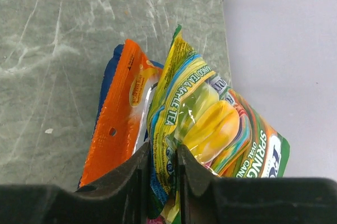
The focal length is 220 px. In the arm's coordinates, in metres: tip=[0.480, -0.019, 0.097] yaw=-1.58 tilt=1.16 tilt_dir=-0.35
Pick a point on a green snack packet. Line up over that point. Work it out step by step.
Green snack packet: pixel (215, 123)
Where the gripper would land: (114, 150)
Offset right in the image ≈ 0.022 m
Offset up in the image ≈ 0.015 m
Image right, in the arm's axes = (cos(yaw), sin(yaw)) = (cos(-1.58), sin(-1.58)) = (-0.009, -1.000)
Image up, in the arm's axes = (-sin(yaw), cos(yaw)) = (1.000, -0.009)
Move = offset right · image right + offset up · image up = 0.022 · (-0.009, -1.000) + 0.015 · (1.000, -0.009) = (0.015, -0.022) m
Target = tip + move = (0.480, -0.019) + (0.015, -0.022) = (0.495, -0.041) m
Distance to move = √(0.015² + (-0.022)²) = 0.027 m
Lined up before the move (within 0.02 m)? 0.027 ≥ 0.02, so no
